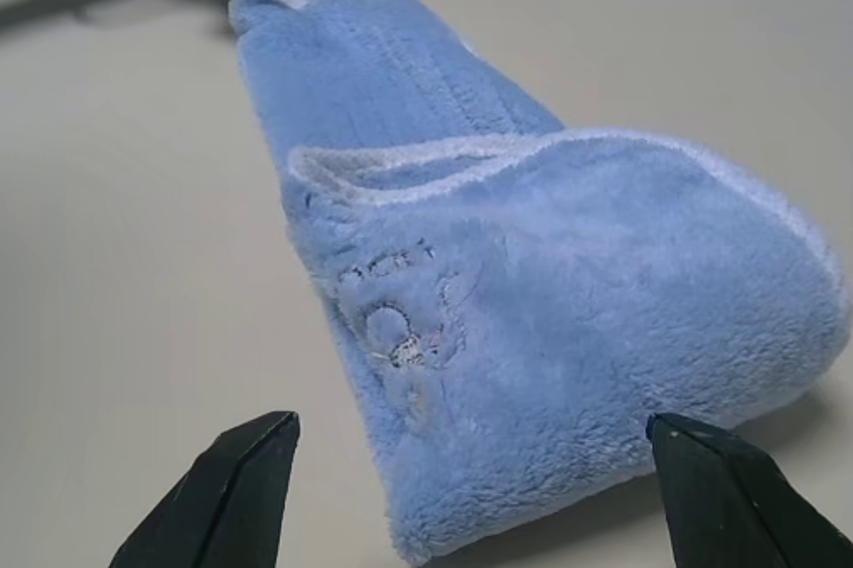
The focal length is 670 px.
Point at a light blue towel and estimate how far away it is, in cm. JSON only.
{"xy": [538, 285], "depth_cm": 11.7}
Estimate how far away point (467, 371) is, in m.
0.12
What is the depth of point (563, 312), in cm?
11.4
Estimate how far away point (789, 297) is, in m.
0.11
